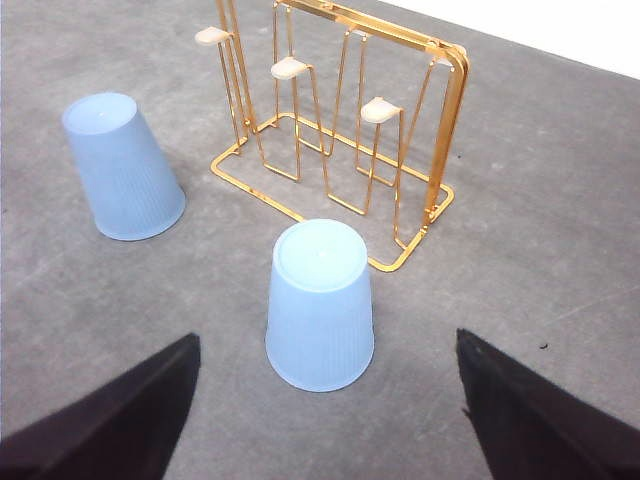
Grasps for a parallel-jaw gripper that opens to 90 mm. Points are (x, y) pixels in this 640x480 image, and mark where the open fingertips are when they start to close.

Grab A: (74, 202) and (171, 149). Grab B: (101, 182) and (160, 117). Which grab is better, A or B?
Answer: B

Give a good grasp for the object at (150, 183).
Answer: [[60, 166], [165, 133]]

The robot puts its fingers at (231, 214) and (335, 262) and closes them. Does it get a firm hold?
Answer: No

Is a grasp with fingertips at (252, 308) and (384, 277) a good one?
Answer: Yes

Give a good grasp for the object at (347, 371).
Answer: [[253, 294], [384, 293]]

